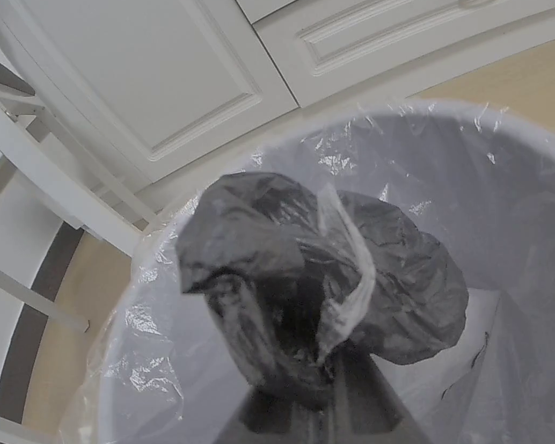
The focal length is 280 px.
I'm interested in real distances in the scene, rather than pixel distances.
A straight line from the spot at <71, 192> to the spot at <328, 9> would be 43 cm long.
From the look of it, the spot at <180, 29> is 38 cm from the camera.
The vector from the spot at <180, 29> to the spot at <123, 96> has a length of 18 cm.
